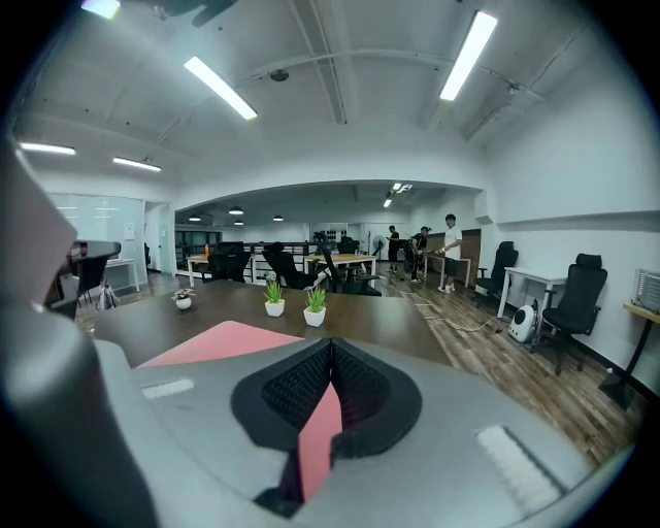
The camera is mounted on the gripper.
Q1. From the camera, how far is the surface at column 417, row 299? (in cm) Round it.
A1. 260 centimeters

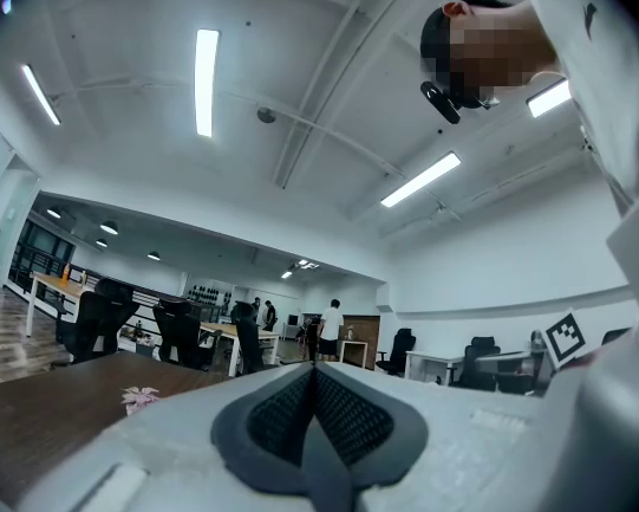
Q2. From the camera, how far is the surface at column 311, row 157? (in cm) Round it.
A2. 248 centimeters

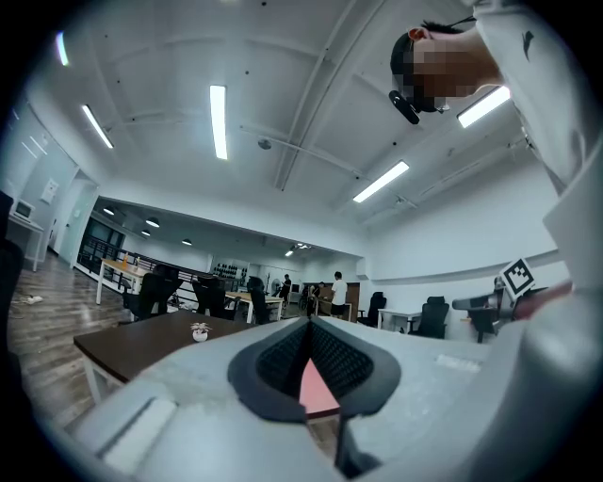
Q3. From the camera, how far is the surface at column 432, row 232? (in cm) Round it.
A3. 220 centimeters

